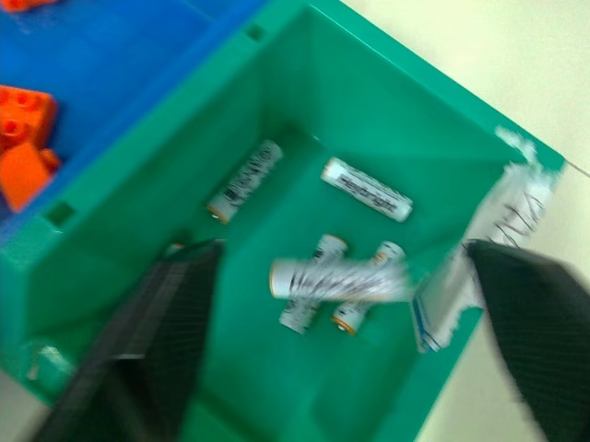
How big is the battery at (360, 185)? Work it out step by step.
Real size ≈ 5.2 cm
Edge pixels: (326, 166), (408, 213)
Size in pixels = sqrt((408 - 326)^2 + (213 - 166)^2) = 95 px
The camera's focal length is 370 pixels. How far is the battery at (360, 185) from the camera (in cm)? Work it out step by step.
Depth = focal length * real size / size in pixels = 370 * 5.2 / 95 = 20.3 cm
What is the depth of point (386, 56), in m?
0.139
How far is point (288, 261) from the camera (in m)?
0.194
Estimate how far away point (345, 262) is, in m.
0.197
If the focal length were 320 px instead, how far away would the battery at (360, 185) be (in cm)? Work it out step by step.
Depth = focal length * real size / size in pixels = 320 * 5.2 / 95 = 17.5 cm
